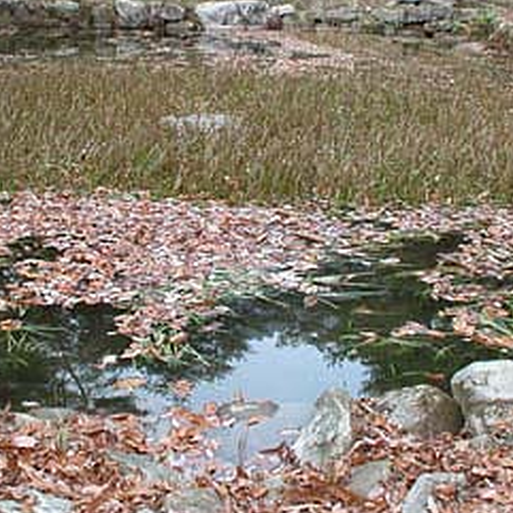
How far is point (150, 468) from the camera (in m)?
3.02
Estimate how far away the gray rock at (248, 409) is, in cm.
361.3
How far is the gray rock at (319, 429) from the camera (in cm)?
319.7
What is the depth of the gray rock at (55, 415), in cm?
343.1
